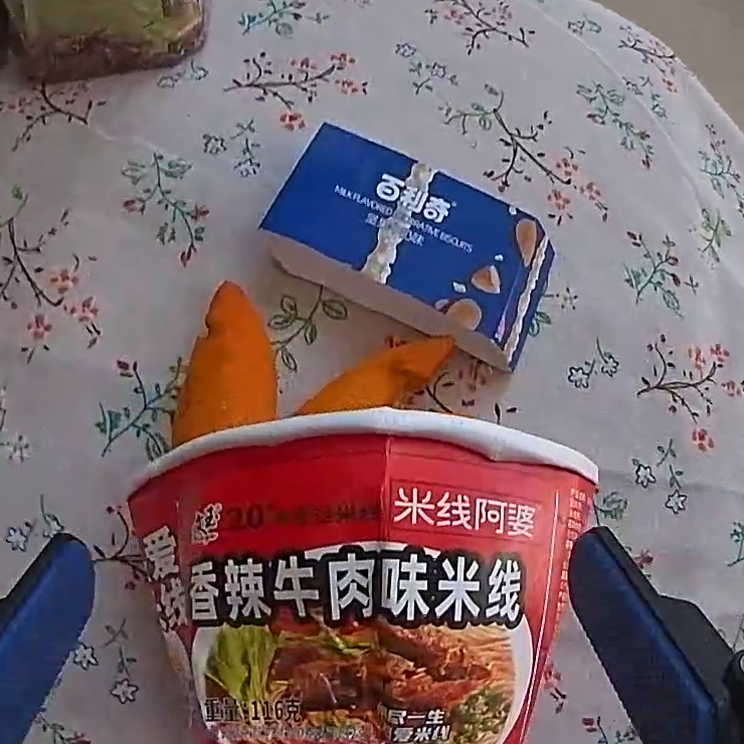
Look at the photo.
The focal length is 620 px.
In image coordinates, must the small blue carton near x=363, y=221 move up or down to reach the red noodle cup?
=> down
Seen from the camera, does the small blue carton near x=363, y=221 have to move closer or farther to get over to the red noodle cup?
=> closer
